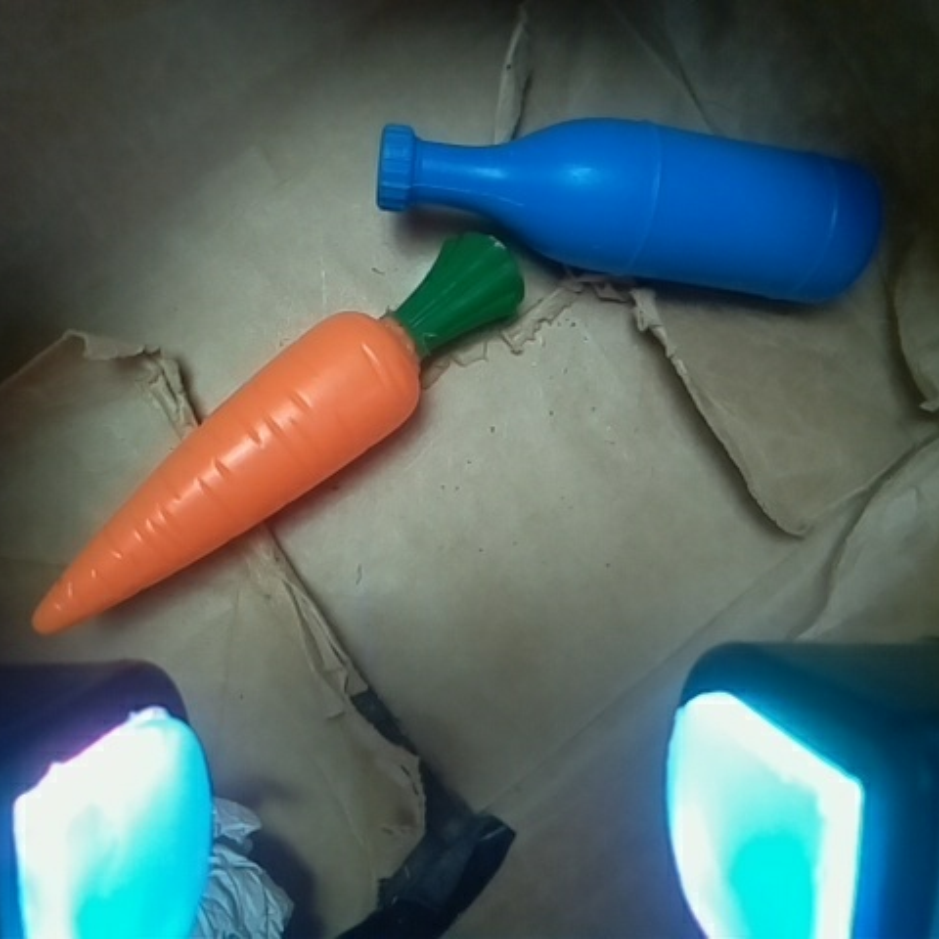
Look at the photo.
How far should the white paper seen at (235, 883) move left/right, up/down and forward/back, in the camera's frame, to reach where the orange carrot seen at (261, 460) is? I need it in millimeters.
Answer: 4 mm right, then 83 mm up, then 9 mm forward.
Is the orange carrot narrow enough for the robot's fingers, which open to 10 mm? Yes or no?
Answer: No.
